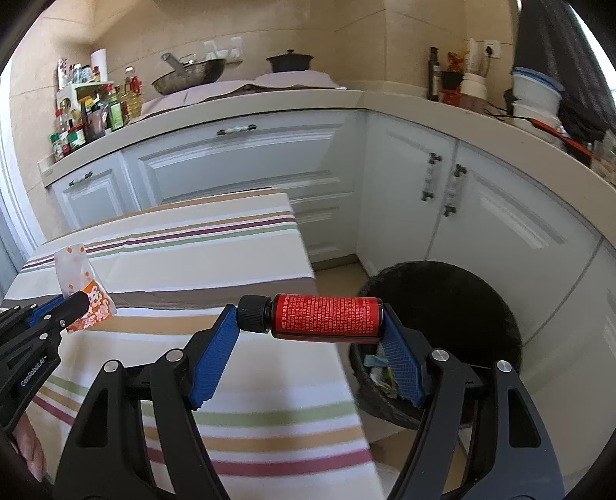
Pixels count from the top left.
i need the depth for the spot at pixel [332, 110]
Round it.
66 centimeters.
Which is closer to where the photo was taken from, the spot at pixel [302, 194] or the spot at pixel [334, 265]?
That's the spot at pixel [302, 194].
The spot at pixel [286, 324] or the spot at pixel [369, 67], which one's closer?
Closer: the spot at pixel [286, 324]
